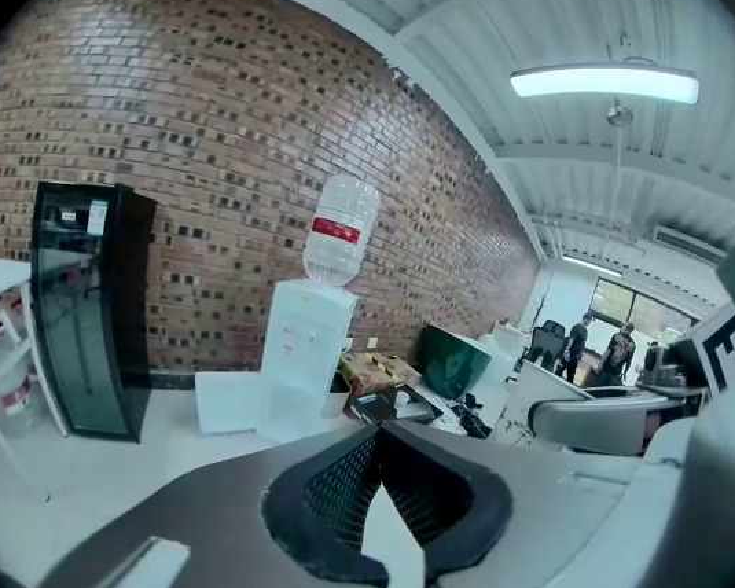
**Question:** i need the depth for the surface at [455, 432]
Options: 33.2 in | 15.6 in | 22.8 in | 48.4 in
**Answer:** 48.4 in

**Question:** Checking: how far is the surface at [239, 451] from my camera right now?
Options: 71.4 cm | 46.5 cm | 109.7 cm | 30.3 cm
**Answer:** 71.4 cm

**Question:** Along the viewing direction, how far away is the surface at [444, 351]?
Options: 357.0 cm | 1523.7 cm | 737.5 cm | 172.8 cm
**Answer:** 172.8 cm

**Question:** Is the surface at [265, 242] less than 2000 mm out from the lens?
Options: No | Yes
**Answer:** Yes

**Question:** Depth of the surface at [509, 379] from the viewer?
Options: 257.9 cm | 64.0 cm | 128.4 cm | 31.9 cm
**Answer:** 257.9 cm

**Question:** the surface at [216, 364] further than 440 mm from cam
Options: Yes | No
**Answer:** Yes

